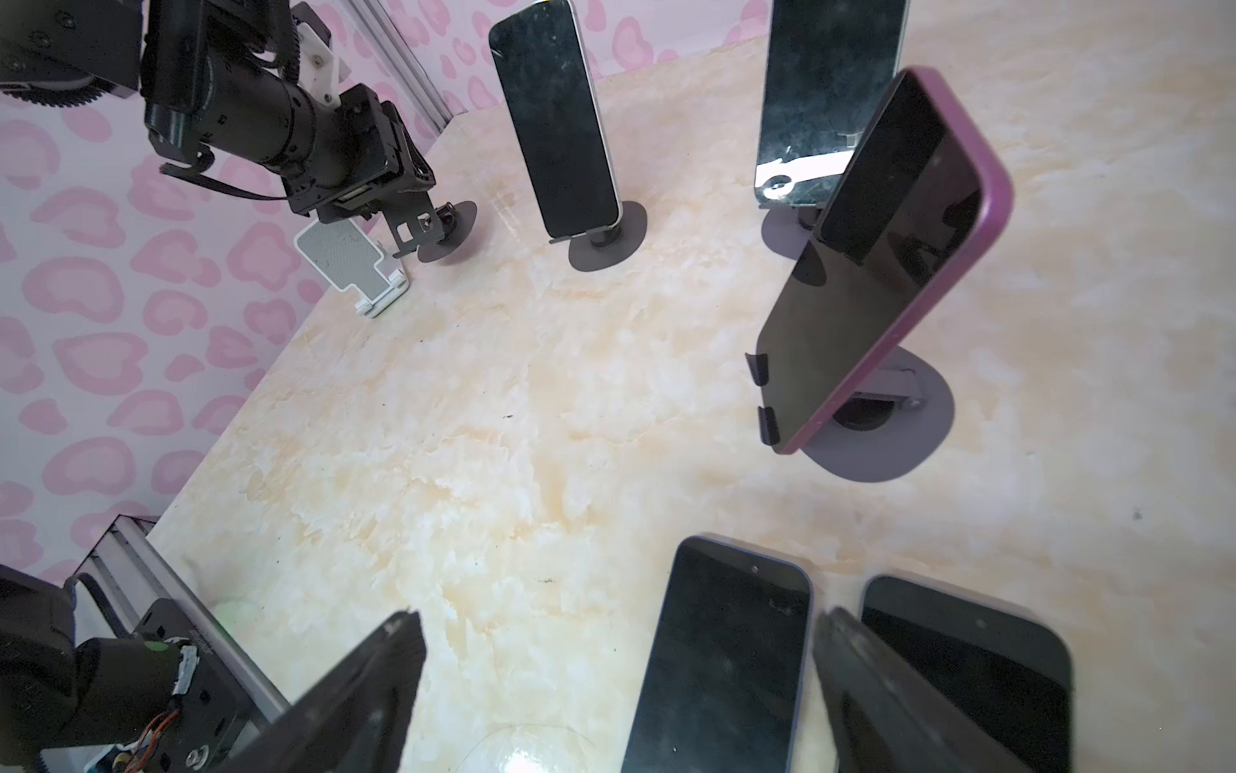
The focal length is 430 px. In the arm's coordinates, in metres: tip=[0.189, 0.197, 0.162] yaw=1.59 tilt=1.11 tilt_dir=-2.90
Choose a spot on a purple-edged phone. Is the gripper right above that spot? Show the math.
Purple-edged phone: at (889, 268)
Spot straight below the gripper: (736, 668)
Offset right in the picture ~ 0.088 m
Offset up in the picture ~ 0.096 m
Picture right, in the arm's axes = (cos(yaw), sin(yaw)) = (cos(1.59), sin(1.59)) = (-0.019, 1.000)
Picture up, in the arm's axes = (-sin(yaw), cos(yaw)) = (-1.000, -0.019)
Move = offset right * picture right + offset up * picture up = 0.088 * (-0.019, 1.000) + 0.096 * (-1.000, -0.019) = (-0.098, 0.086) m
Goal = tip + move = (0.189, 0.197) + (-0.098, 0.086) = (0.091, 0.283) m
Distance to move = sqrt((-0.098)**2 + 0.086**2) = 0.130 m
Lined up (within 0.02 m)? 0.130 >= 0.02, so no
